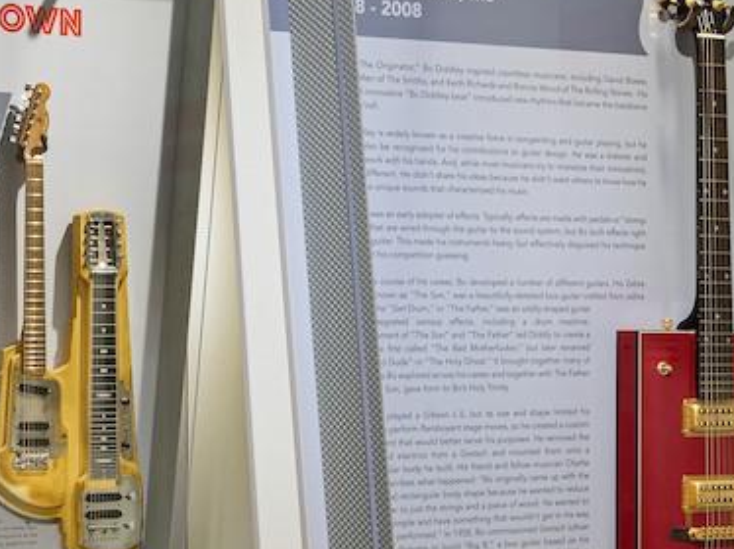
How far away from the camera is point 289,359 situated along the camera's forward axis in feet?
5.41

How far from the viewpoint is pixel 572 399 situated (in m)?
1.73

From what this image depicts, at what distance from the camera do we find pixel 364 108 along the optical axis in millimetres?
1622

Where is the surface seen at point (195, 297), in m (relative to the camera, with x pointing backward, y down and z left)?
(-3.73, 0.04, 0.34)

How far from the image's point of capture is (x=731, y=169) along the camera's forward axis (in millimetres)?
1836

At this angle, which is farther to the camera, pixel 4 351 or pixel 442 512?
pixel 4 351

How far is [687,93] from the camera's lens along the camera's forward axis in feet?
5.94

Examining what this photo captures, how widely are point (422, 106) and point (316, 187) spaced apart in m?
0.12

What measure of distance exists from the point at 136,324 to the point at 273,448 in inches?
79.4

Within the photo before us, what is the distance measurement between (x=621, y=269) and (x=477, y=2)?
0.93 feet

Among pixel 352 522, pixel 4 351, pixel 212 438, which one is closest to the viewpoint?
pixel 352 522

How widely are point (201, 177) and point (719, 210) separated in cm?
199

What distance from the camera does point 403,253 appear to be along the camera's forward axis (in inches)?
64.4

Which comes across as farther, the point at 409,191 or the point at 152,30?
the point at 152,30

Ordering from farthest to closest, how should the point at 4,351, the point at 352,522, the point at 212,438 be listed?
the point at 212,438 → the point at 4,351 → the point at 352,522

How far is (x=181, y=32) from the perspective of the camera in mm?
3702

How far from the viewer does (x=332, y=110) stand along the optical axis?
162 cm

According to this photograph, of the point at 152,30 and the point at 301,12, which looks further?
the point at 152,30

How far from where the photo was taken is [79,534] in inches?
145

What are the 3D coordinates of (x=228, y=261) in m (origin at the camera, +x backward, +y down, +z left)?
(-4.52, -0.03, 0.33)

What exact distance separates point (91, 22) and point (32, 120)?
0.23 meters

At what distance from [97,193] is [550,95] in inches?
79.8

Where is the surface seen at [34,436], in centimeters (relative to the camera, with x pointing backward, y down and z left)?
(-360, 31, 63)
